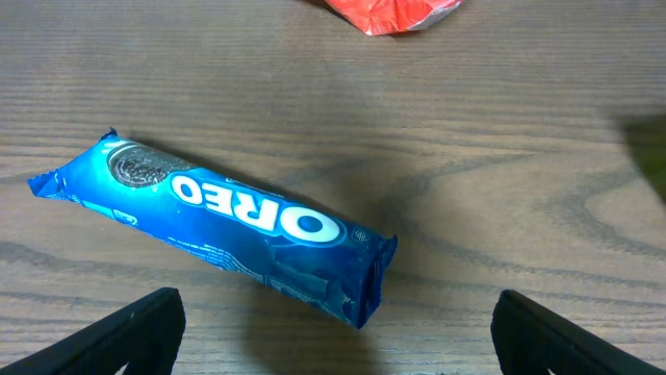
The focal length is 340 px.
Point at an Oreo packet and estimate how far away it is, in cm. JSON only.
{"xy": [313, 255], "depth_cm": 15.8}
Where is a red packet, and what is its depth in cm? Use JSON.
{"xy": [393, 20], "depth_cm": 23.5}
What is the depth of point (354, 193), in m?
0.209
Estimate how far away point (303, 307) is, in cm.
18.7
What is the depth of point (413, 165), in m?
0.214
